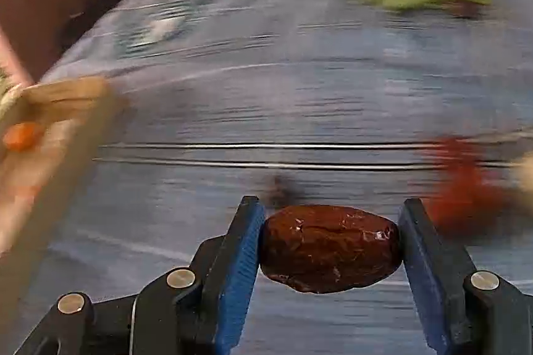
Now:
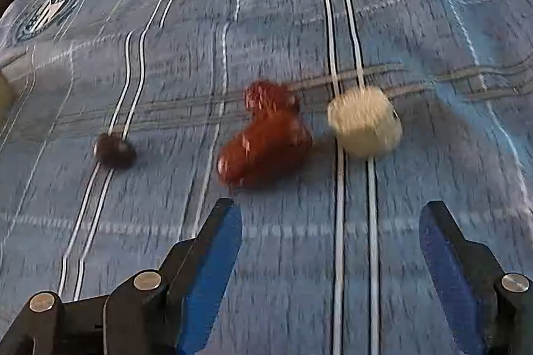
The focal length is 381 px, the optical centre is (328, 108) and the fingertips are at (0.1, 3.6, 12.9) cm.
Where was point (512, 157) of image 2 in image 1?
out of view
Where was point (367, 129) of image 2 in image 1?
out of view
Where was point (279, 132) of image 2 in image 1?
[468, 188]
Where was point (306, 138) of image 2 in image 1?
[491, 195]
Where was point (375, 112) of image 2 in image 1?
out of view
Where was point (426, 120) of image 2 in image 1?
out of view
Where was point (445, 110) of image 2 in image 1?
out of view
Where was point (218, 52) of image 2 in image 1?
[381, 98]
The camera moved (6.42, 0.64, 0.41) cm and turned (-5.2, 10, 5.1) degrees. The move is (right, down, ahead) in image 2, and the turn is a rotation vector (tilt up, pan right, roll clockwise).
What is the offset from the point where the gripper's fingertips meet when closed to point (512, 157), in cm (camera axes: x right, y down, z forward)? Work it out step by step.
Same point in image 1: out of view, so can't triangulate
Depth ≈ 15.9 cm
Right of the camera ≈ 8.4 cm
Down from the camera ≈ 2.3 cm
From the fingertips = (right, down, depth) − fingertips = (8.4, 2.3, 15.9) − (0.1, 3.6, 12.9) = (8.3, -1.3, 3.0) cm
If I closed now, would that point be between the fingertips? no
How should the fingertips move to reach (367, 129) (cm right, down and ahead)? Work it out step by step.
Same point in image 1: out of view, so can't triangulate
Depth ≈ 16.9 cm
Right of the camera = (x − centre x) × depth ÷ focal length = (367 − 328) × 16.9 ÷ 381 = 1.7 cm
Down from the camera = (y − centre y) × depth ÷ focal length = (129 − 108) × 16.9 ÷ 381 = 0.9 cm
From the fingertips = (right, down, depth) − fingertips = (1.7, 0.9, 16.9) − (0.1, 3.6, 12.9) = (1.6, -2.7, 4.0) cm
If I closed now, would that point be between the fingertips? no
